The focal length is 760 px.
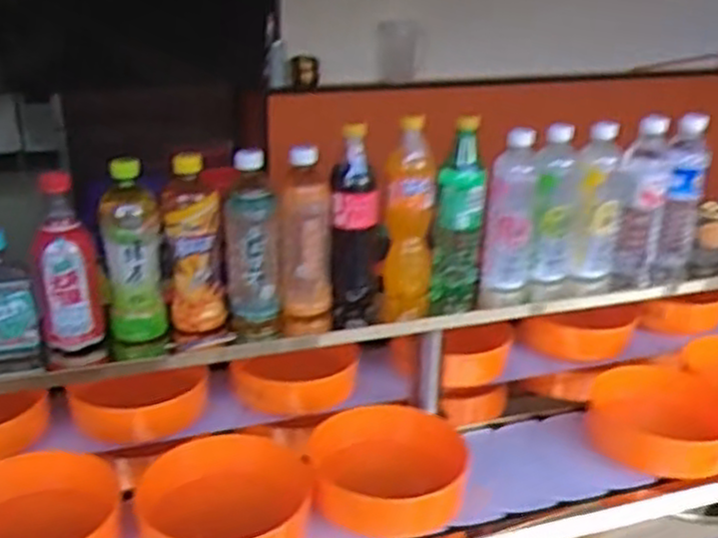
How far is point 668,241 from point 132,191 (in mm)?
776

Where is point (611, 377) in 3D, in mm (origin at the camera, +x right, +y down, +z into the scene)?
(376, 162, 1147)

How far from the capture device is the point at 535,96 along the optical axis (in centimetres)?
105.7

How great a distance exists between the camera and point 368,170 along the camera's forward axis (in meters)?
0.989

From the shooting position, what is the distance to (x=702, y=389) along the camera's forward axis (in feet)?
3.618

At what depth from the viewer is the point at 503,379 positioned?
1.282 meters

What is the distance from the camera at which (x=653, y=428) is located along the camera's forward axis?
3.459ft

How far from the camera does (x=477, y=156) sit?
1019 mm

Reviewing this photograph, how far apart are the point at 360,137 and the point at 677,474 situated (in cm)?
60.9

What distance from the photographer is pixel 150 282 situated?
943 millimetres

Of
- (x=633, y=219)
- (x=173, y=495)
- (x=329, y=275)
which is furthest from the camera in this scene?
(x=633, y=219)

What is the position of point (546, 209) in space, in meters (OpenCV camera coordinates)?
(0.263, -0.084, 1.080)

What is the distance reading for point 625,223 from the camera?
3.669 ft

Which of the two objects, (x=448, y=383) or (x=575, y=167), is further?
(x=448, y=383)

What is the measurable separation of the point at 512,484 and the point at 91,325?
0.576 metres

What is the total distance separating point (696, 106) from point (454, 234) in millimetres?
396

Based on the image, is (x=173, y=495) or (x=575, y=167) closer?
(x=173, y=495)

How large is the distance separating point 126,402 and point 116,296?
0.277 metres

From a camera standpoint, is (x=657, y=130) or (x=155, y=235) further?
(x=657, y=130)

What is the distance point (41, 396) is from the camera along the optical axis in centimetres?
112.5

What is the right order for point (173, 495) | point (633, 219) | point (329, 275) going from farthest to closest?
point (633, 219)
point (329, 275)
point (173, 495)

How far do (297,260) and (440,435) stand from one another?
0.301m

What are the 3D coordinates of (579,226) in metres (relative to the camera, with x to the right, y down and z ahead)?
(0.314, -0.061, 1.098)
